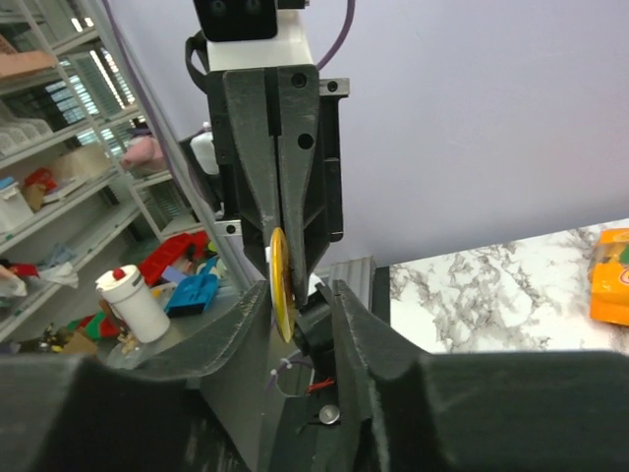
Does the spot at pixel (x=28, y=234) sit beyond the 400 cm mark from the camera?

No

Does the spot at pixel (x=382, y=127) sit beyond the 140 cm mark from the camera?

No

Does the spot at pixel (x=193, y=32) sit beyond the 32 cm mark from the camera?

Yes

